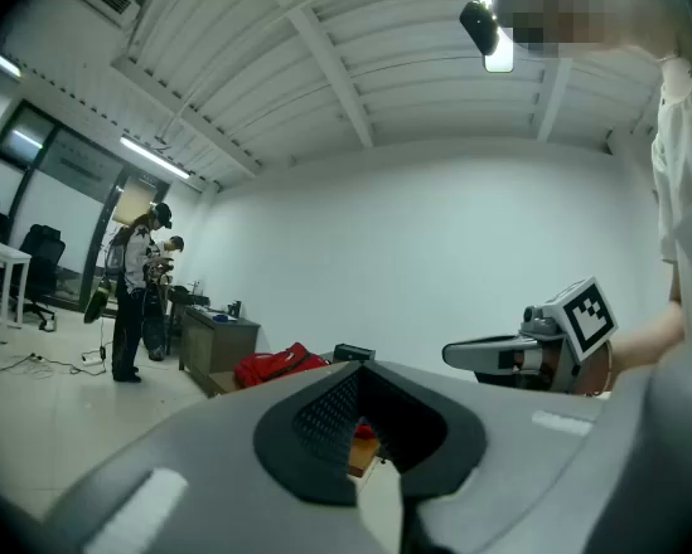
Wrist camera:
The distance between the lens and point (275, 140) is 1.93 m.
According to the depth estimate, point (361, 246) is 1.54 m from the camera.
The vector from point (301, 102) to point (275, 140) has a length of 0.66 m.
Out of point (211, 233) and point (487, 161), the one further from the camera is point (211, 233).
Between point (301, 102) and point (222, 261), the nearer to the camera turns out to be point (301, 102).
